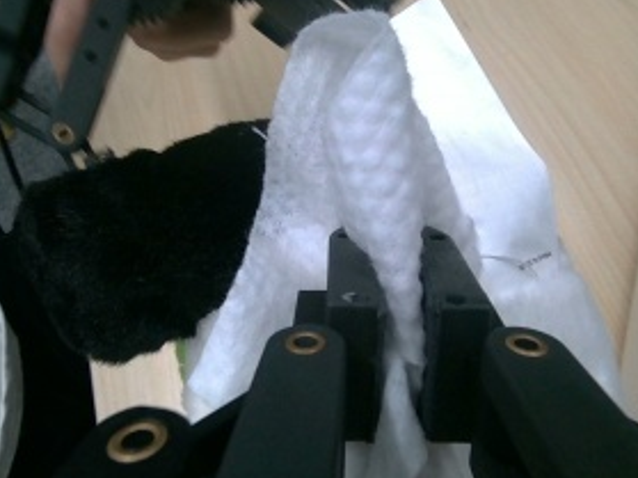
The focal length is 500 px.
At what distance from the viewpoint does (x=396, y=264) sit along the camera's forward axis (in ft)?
0.29

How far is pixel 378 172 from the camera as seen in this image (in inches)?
3.43

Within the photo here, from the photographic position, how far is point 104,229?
145 millimetres

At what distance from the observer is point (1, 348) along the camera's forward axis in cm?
39.2

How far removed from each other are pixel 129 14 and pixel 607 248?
0.31 meters

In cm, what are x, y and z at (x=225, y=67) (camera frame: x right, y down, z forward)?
(-7.8, -14.4, 41.5)

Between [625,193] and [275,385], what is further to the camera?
[625,193]

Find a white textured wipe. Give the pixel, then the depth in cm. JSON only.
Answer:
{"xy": [378, 101], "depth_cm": 8.5}

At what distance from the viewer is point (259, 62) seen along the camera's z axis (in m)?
0.41

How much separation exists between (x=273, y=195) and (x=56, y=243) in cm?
6.8

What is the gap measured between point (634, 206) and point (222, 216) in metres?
0.31

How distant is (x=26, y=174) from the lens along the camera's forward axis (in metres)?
1.20

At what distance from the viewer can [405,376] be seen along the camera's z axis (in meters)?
0.09

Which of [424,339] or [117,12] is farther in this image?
[117,12]

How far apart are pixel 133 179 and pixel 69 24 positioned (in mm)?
48

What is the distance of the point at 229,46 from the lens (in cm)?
42.5

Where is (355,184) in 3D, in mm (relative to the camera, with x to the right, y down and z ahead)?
(7, -10, 89)

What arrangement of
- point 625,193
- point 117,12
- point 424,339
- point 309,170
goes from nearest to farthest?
point 424,339 → point 309,170 → point 117,12 → point 625,193
